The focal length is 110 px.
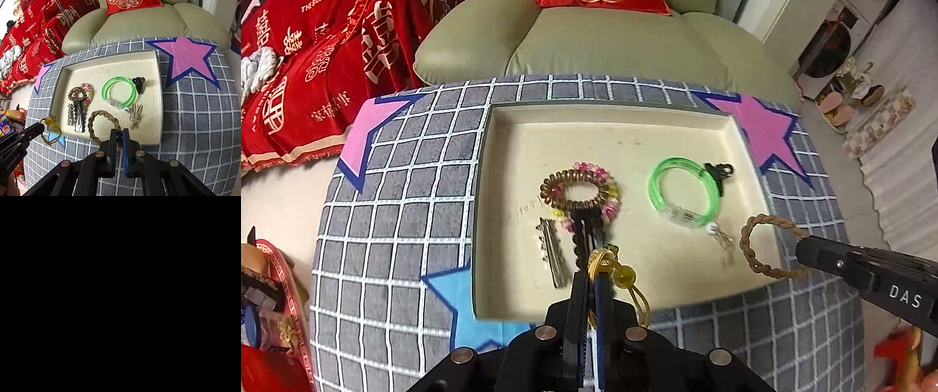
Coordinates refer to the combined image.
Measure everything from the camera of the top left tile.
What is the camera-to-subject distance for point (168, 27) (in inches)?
16.32

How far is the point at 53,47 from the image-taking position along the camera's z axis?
0.742 metres

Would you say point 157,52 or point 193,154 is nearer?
point 193,154

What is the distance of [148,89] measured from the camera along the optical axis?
246 millimetres

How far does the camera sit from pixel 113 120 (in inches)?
5.23

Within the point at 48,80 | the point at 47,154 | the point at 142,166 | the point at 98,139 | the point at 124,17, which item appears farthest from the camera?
the point at 124,17

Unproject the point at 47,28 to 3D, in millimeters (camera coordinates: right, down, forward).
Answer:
(-542, -536, 573)

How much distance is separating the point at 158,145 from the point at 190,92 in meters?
0.139

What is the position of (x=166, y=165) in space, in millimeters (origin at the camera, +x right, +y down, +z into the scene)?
(33, 48, 63)

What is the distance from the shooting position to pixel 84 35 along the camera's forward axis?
55.4cm

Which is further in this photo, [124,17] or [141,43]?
[124,17]

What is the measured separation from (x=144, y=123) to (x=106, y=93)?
0.114 meters

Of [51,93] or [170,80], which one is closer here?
[170,80]

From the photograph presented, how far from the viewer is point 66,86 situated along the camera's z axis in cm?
32.7

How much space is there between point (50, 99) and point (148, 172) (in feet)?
1.287

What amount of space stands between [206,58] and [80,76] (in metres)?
0.382

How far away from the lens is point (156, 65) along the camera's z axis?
0.784ft

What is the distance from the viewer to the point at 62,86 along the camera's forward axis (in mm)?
323

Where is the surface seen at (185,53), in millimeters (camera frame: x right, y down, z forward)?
(181, -127, 252)

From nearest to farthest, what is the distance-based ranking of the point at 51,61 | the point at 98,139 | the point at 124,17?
the point at 98,139 → the point at 124,17 → the point at 51,61

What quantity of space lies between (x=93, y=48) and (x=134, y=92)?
9.55 inches

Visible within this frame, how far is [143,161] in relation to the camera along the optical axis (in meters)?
0.066

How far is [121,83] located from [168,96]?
11.6 cm
